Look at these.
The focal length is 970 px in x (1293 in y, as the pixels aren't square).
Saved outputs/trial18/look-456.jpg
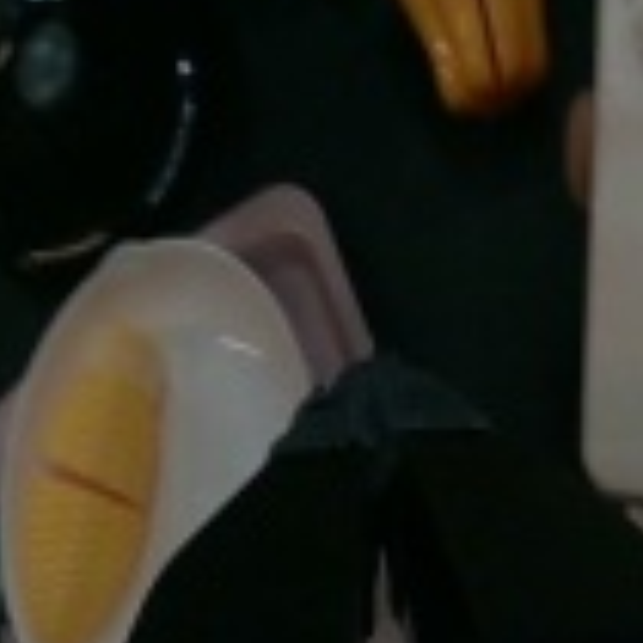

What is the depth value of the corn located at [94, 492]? It's 32.9 cm away.
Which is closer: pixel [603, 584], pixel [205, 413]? Closer: pixel [603, 584]
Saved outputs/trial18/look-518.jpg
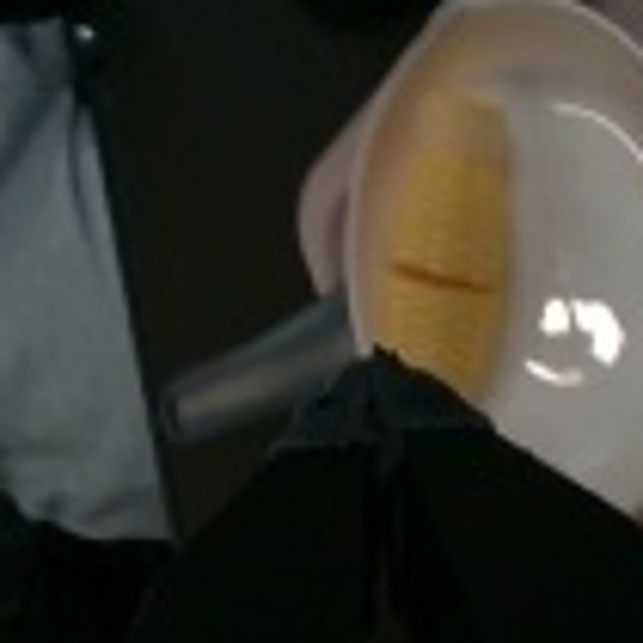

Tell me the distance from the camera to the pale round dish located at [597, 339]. 30.7 cm from the camera.
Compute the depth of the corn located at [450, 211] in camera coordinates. Roughly 31.9 cm from the viewpoint.
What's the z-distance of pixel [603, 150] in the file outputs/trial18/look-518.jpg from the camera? 30.2 cm or so.
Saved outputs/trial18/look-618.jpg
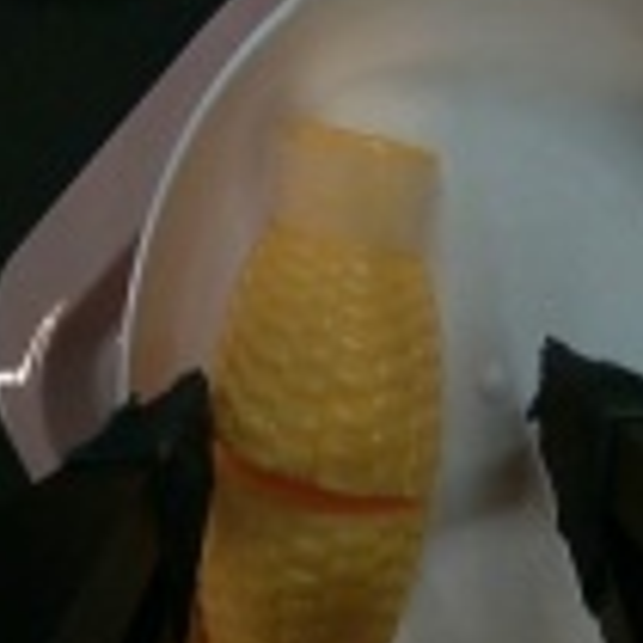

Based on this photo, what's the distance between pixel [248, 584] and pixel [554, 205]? roughly 7.6 cm
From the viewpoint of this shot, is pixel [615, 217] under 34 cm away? yes
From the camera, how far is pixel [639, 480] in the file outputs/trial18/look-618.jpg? I'd say 11.1 cm.
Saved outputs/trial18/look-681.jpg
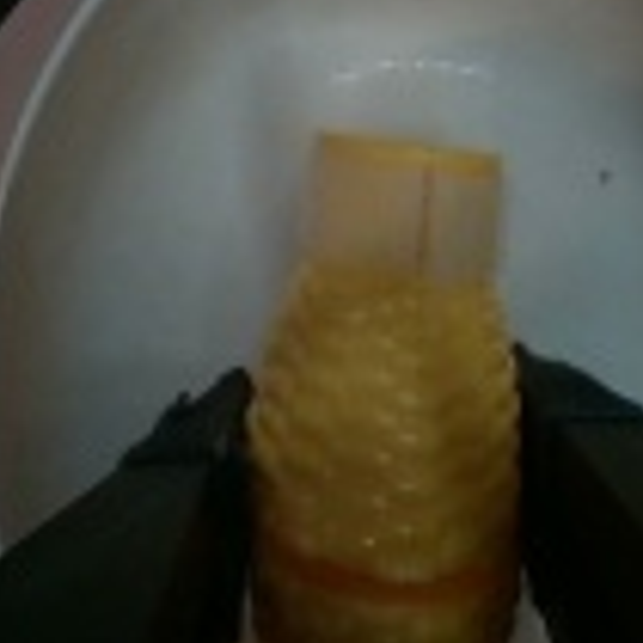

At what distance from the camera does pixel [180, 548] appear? 9.4 cm from the camera.
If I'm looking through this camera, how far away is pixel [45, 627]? It's roughly 8.2 cm from the lens.
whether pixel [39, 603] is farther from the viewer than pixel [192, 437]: no
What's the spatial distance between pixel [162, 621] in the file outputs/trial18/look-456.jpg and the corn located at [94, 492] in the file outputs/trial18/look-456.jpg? Straight line: 25.7 cm.
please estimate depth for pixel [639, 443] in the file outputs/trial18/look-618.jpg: 11.0 cm or so.
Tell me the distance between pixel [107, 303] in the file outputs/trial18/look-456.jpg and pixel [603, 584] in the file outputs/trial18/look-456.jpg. Close to 28.5 cm.
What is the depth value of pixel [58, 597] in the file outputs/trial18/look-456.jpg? I'd say 32.6 cm.
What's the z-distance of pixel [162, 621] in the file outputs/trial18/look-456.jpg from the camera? 8.2 cm or so.
